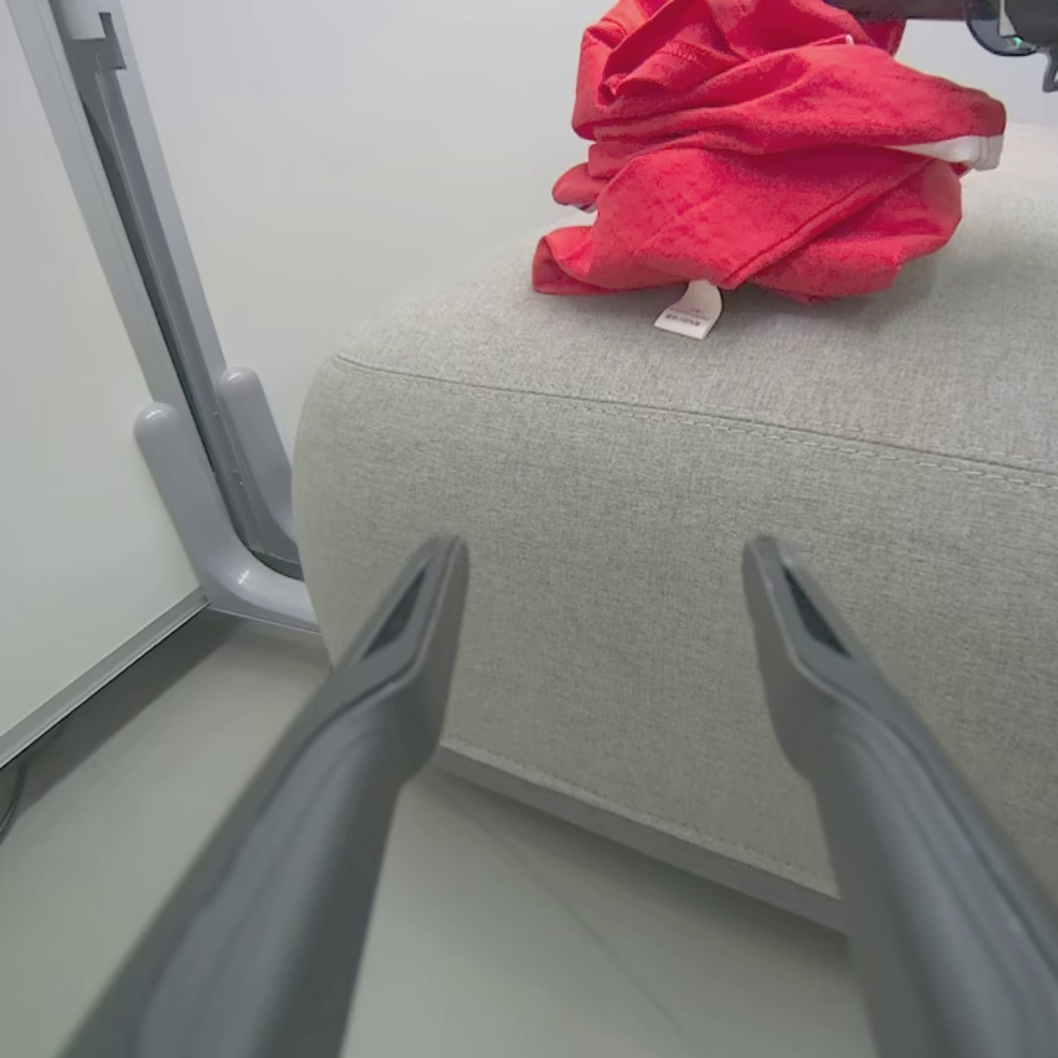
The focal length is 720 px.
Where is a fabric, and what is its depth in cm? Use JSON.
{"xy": [754, 105], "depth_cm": 27.6}
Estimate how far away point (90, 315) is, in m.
0.506
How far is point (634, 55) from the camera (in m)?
0.322
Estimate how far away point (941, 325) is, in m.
0.289
